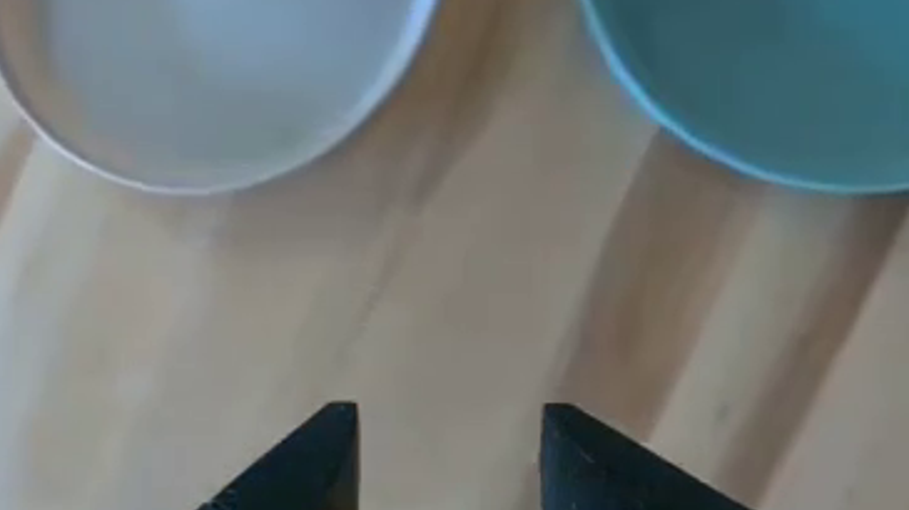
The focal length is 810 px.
TCP aim correction toward the teal plate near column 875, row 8 - 156 mm to the right / 56 mm up.
